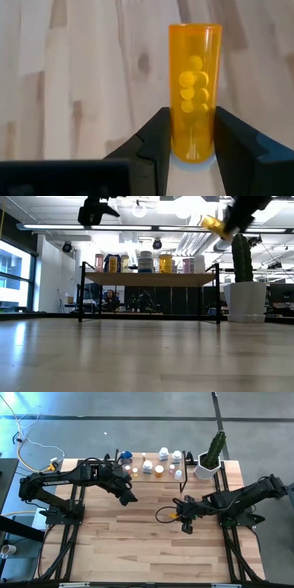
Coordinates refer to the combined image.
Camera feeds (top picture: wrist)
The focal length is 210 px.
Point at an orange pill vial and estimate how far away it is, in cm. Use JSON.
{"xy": [194, 89], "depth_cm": 8.8}
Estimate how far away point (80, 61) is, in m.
0.315
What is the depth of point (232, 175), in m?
0.075
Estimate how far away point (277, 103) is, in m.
0.275
